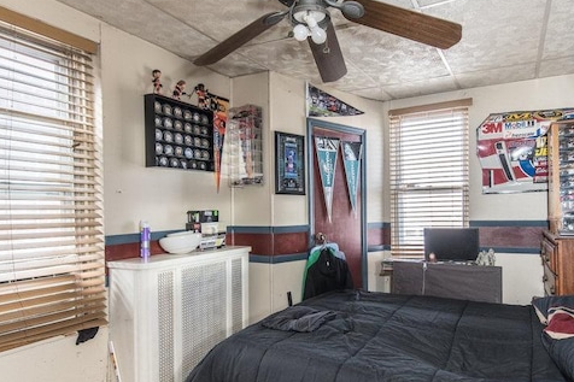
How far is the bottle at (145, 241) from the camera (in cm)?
248.8
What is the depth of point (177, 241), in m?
2.645
